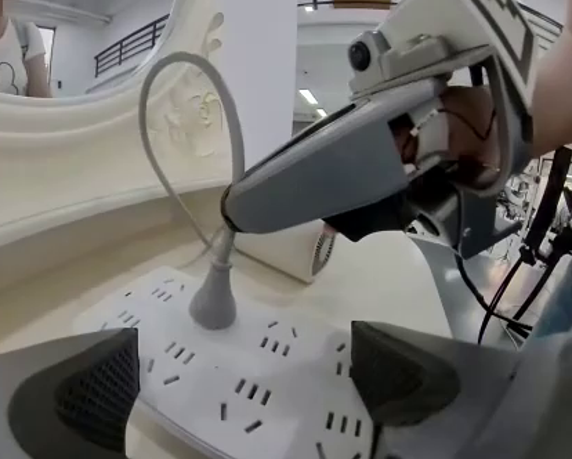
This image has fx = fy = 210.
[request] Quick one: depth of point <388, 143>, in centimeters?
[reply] 6.8 cm.
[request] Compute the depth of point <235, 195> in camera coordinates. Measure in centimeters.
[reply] 8.6 cm.
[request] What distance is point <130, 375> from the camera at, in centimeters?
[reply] 5.6 cm.
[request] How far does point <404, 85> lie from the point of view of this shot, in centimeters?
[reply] 7.5 cm.
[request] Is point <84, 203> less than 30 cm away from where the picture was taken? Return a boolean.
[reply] True
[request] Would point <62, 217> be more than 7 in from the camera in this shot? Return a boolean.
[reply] False
